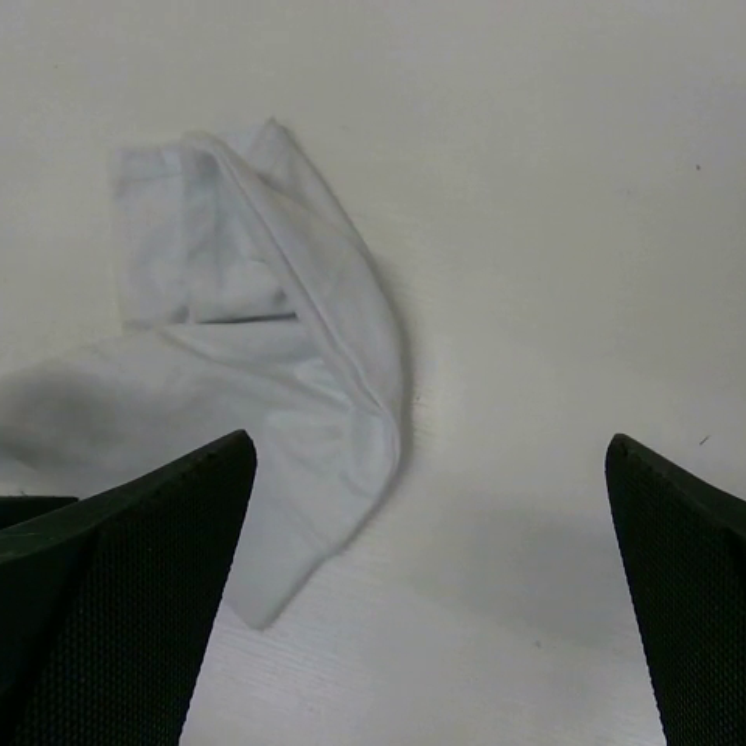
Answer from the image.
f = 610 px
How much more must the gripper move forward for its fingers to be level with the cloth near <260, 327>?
Approx. 19.1 centimetres.
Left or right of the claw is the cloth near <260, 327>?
Left.
